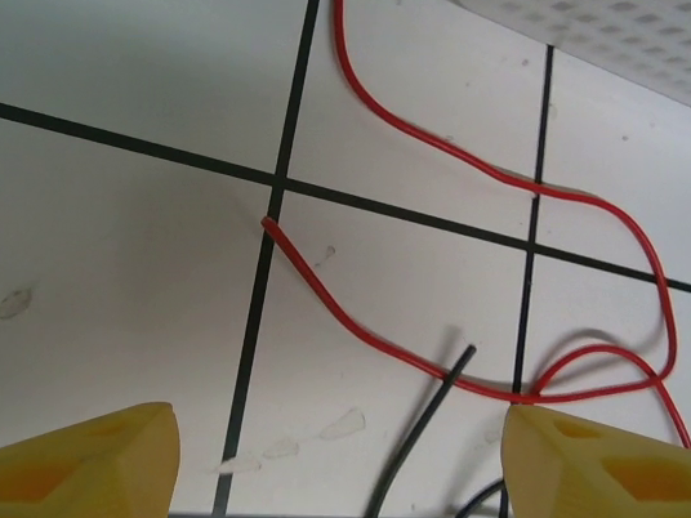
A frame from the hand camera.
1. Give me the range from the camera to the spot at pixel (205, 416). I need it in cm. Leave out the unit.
14.5
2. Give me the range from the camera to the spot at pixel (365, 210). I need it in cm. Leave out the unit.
16.8
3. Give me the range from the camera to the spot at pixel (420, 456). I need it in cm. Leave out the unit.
17.1
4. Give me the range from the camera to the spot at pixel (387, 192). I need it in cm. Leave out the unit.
17.2
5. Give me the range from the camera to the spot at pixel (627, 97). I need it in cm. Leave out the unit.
21.9
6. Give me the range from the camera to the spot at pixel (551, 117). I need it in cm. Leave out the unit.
20.2
